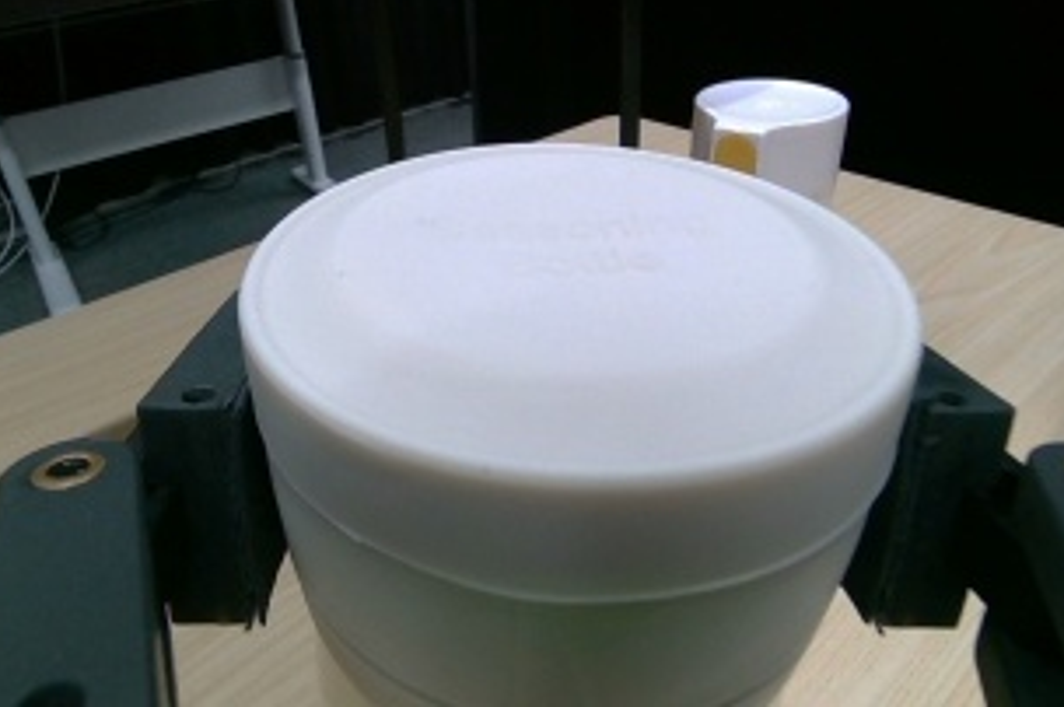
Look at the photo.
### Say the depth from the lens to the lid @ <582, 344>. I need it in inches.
Approximately 2.6 inches

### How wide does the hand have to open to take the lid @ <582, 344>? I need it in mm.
Approximately 56 millimeters

